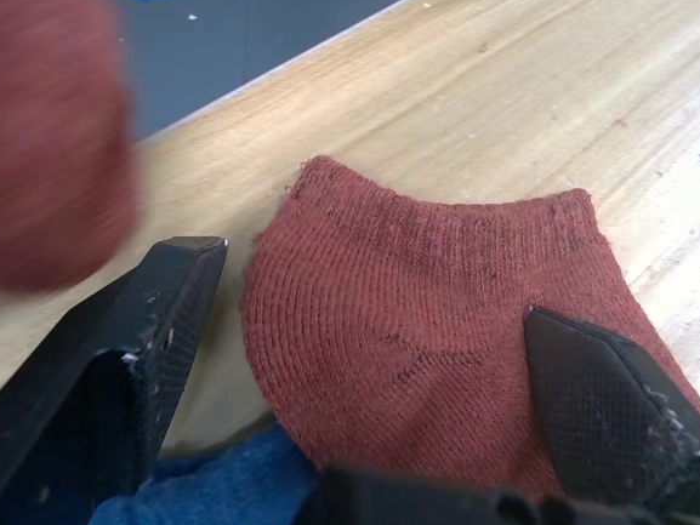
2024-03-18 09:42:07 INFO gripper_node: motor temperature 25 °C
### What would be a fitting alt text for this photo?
Close-up of reddish and blue knitted fabric on a pale wooden surface, with black gripper fingers at the edges.

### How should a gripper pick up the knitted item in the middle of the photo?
Pinch a fold of the soft fabric firmly and lift slowly so the knit doesn't snag.

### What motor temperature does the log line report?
25 °C

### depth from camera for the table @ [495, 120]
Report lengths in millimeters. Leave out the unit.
141

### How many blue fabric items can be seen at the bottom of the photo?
One

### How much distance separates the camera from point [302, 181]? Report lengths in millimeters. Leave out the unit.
113

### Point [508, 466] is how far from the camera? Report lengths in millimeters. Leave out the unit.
91

